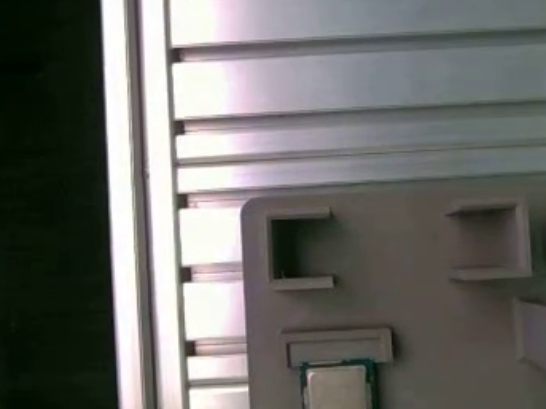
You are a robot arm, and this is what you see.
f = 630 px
Prompt: How far is the cpu @ (339,395) from me, looking through this camera? Reply in plain English.
Response: Roughly 31.6 centimetres.

Prompt: please estimate depth for the grey tray @ (467,315)
Reply in plain English.
Response: Close to 32.5 centimetres.

Prompt: How far is the small pockets @ (486,237) from where the picture was taken? Reply in plain English.
Response: Looks like 32.6 centimetres.

